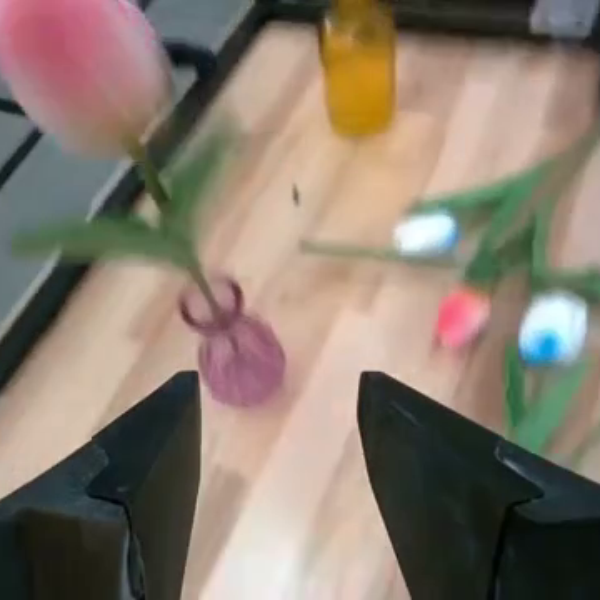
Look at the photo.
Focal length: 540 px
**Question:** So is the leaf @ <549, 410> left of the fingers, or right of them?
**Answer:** right

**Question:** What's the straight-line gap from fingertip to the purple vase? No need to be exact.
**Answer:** 23 cm

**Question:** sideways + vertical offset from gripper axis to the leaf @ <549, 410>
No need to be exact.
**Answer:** right: 18 cm; down: 12 cm

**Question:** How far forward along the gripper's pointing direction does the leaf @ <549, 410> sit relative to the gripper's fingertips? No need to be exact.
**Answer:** 19 cm

